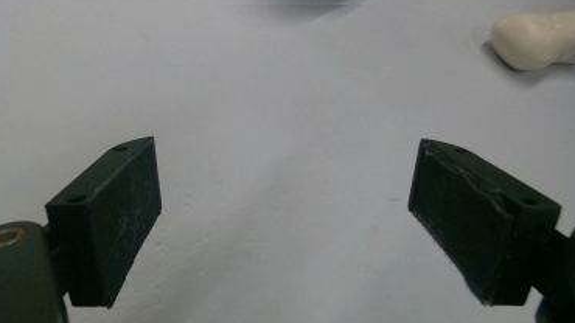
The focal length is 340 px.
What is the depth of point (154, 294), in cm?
13.7
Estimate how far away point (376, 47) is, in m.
0.253
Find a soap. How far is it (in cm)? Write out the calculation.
Position in the image: (546, 38)
Edges: (539, 13), (543, 67)
Size in the image = √((543 - 539)² + (67 - 13)²) = 54 px
True size ≈ 4.2 cm
Distance = focal length × true size / size in the image = 340 × 4.2 / 54 = 26.4 cm
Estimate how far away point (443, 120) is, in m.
0.222
